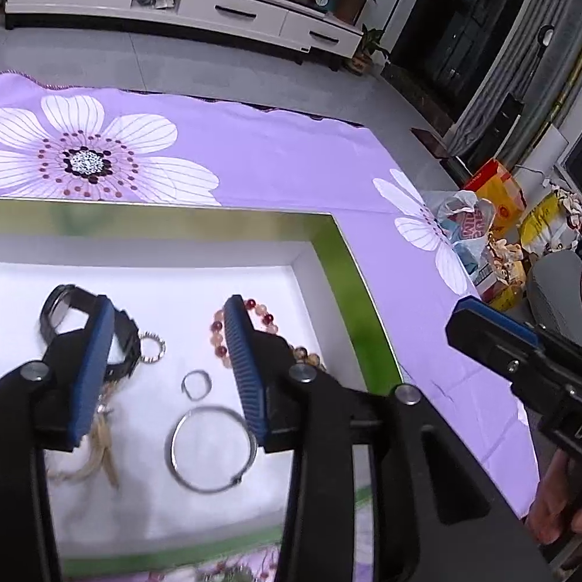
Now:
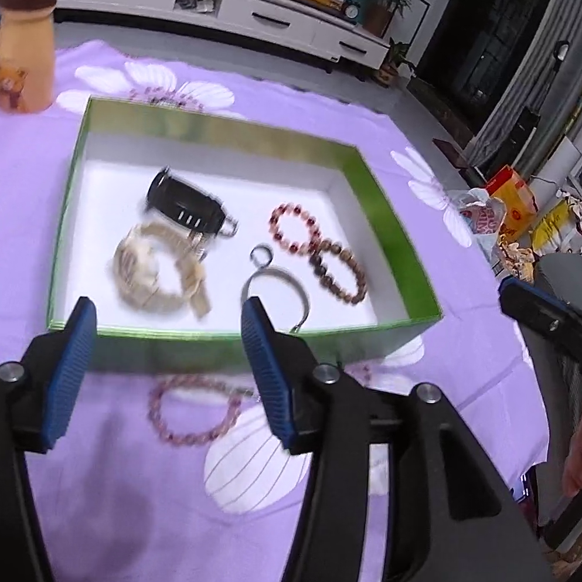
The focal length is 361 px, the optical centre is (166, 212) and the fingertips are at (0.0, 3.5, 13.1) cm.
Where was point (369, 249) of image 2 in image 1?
[338, 343]
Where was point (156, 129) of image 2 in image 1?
[55, 225]
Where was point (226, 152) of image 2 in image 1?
[156, 239]
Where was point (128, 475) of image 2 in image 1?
out of view
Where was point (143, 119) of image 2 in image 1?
[34, 217]
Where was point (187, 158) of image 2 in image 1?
[99, 254]
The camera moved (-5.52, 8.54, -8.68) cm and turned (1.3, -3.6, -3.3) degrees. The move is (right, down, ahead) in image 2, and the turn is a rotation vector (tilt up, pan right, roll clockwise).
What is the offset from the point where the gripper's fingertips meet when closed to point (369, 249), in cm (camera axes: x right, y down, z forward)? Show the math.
Match in image 1: (338, 343)
Lens distortion: too large to triangulate
Estimated depth: about 30.9 cm
Right of the camera: about 19.7 cm
Down from the camera: about 3.7 cm
From the fingertips = (right, down, depth) - fingertips = (19.7, 3.7, 30.9) - (0.0, 3.5, 13.1) = (19.7, 0.2, 17.8) cm
Would closing now pinch that exact spot? no
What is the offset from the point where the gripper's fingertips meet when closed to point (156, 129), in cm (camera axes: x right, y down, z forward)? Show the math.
Match in image 1: (55, 225)
Lens distortion: small
Corrected for the turn = (55, 225) rotated by (-1.3, 3.6, 3.3) degrees = (79, 227)
Disparity in y = 227 - 129 = 98 px
Pixels from centre = 227 - 212 = 15 px
Depth = (focal length * move down - pixels from centre * move ahead) / disparity = (361 * 8.54 - 15 * (-8.68)) / 98 = (3082.94 - (-130.2)) / 98 = 3213.14 / 98 = 32.8 cm
Right of the camera = (x - centre x) * depth / focal length = (156 - 166) * 32.8 / 361 = -0.9 cm
Down from the camera = (y - centre y) * depth / focal length = (129 - 212) * 32.8 / 361 = -7.5 cm
From the fingertips = (right, down, depth) - fingertips = (-0.9, -7.5, 32.8) - (0.0, 3.5, 13.1) = (-0.9, -11.0, 19.7) cm
Would closing now pinch that exact spot? no
